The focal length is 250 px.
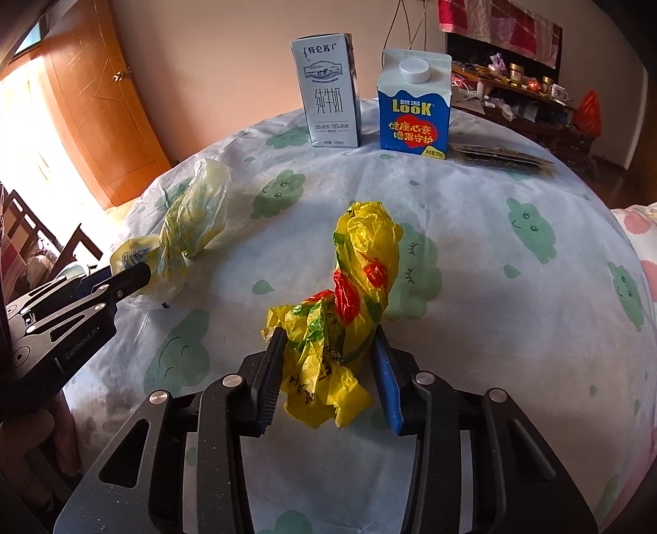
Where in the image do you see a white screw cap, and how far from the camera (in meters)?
(414, 69), 0.167 meters

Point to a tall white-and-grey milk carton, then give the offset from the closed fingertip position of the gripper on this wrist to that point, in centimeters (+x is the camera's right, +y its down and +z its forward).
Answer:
(329, 95), offset (0.3, -21.5, 8.6)

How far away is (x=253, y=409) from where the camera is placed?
0.067 meters

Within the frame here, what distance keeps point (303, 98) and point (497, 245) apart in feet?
0.757

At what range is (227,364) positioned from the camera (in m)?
0.132

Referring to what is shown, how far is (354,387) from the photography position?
0.081 metres

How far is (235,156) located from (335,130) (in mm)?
124

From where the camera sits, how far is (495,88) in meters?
0.850

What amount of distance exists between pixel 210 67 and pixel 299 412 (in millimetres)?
1774

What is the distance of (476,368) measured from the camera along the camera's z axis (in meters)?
0.108

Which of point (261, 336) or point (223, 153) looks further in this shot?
point (223, 153)

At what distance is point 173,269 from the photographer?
16.0 cm

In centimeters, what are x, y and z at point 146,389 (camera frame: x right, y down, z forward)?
(-11.5, 7.8, 12.1)

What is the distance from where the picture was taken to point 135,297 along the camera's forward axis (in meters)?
0.140

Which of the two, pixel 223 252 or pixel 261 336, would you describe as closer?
pixel 261 336

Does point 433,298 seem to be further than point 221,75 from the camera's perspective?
No

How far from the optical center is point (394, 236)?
119mm

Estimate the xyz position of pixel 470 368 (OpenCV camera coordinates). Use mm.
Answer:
(75, 51, 108)

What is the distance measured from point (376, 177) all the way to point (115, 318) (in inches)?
10.14
